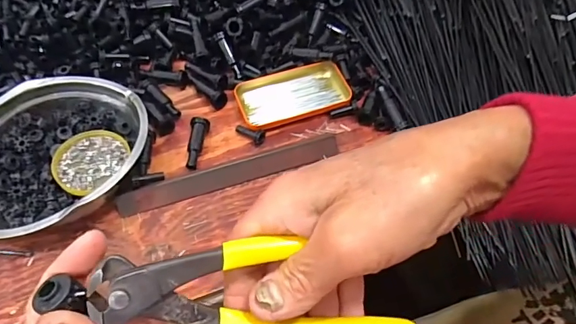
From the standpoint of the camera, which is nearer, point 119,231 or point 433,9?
point 119,231

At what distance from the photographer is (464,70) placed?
57.1 cm

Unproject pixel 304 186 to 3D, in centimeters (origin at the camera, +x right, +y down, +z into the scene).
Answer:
(0.7, 1.1, 19.1)

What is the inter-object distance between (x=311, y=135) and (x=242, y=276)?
363 mm

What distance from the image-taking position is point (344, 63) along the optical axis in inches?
23.95

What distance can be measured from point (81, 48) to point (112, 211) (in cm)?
23.4

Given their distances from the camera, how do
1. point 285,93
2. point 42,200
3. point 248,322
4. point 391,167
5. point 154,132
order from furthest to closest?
point 285,93, point 154,132, point 42,200, point 248,322, point 391,167

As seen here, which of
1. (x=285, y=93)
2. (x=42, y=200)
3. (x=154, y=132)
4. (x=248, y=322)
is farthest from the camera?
(x=285, y=93)

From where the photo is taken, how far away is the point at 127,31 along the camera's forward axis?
59.5cm

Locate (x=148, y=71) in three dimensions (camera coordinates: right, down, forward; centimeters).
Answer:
(-19.5, -12.5, 60.7)

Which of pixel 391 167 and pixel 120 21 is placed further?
pixel 120 21

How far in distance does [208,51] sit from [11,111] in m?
0.256

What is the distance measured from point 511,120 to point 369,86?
413mm

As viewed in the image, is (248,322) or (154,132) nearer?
(248,322)

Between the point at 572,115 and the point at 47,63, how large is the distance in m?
0.587

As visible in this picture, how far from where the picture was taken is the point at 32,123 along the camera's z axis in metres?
0.520

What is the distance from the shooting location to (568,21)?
593 mm

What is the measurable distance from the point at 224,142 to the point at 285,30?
0.634 feet

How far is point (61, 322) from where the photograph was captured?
0.176 metres

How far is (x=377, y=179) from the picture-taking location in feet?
0.585

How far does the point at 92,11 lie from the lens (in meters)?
0.598

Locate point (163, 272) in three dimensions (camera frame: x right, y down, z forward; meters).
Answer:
(-0.056, 0.050, 0.193)

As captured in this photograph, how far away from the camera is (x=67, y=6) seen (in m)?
0.592
